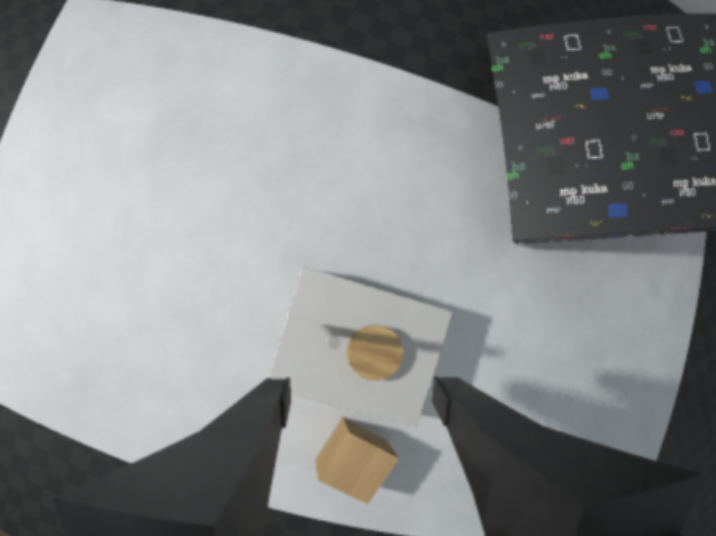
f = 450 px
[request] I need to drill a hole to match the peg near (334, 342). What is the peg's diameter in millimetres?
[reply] 5
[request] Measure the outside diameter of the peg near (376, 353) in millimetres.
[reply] 28
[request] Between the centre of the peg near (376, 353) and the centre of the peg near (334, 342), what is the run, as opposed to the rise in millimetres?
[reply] 29
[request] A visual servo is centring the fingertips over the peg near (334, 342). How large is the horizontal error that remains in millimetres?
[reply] 15
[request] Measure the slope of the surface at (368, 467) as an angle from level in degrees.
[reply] 0
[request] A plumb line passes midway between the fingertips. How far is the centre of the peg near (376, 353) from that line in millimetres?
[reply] 19
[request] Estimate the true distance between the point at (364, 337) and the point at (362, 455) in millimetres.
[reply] 66
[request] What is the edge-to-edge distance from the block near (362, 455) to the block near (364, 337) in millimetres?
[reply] 12
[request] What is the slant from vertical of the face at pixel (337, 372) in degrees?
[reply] 90
